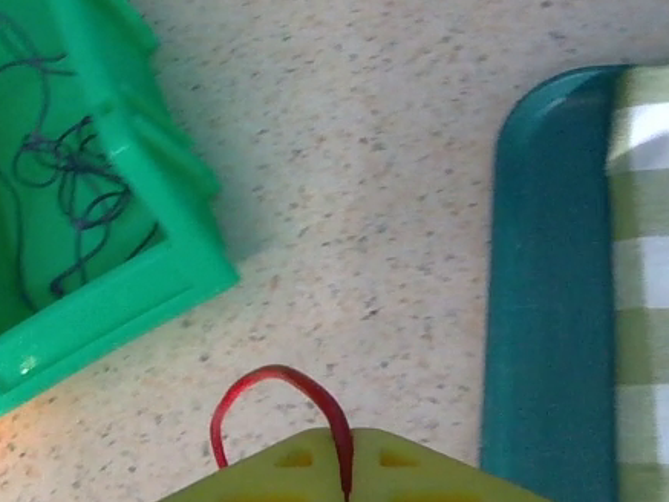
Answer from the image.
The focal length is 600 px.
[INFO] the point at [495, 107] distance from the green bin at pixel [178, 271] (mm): 139
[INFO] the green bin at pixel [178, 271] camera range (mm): 220
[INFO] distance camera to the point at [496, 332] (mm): 209
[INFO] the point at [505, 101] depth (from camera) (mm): 238
